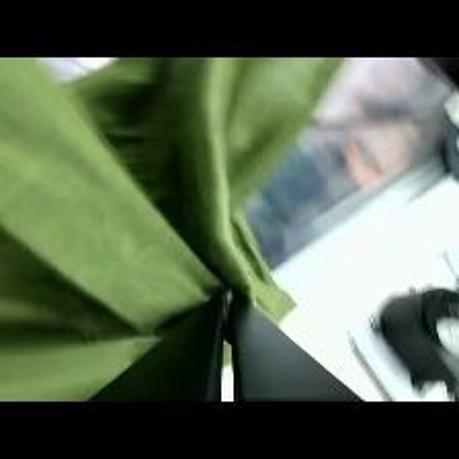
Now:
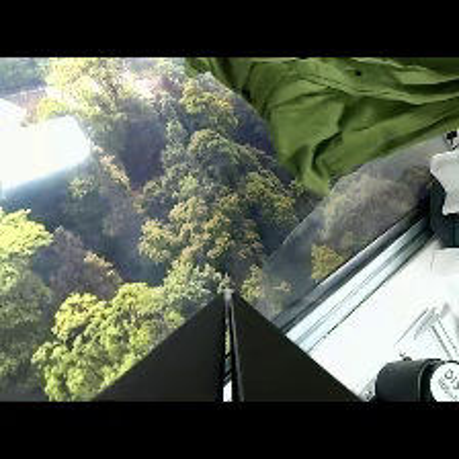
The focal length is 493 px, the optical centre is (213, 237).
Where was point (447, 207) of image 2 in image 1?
out of view
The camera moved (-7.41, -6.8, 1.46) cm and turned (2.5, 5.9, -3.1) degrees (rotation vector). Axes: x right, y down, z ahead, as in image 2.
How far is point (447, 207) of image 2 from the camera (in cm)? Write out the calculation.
In image 1: out of view, so can't triangulate
Estimated depth: about 89.2 cm
